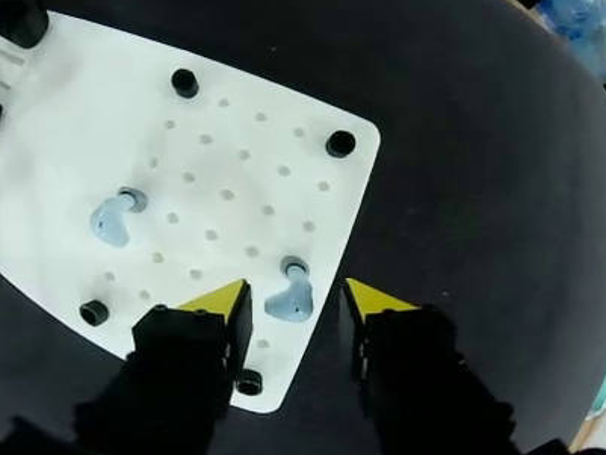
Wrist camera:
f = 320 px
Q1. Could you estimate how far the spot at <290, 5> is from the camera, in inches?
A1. 6.0

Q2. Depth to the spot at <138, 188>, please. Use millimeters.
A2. 136

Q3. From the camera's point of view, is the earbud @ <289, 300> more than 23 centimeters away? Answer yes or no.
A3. No

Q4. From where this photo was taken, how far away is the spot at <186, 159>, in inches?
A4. 5.5

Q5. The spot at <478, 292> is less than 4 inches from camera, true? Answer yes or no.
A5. No

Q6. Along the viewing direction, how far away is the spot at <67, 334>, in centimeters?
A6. 13.4

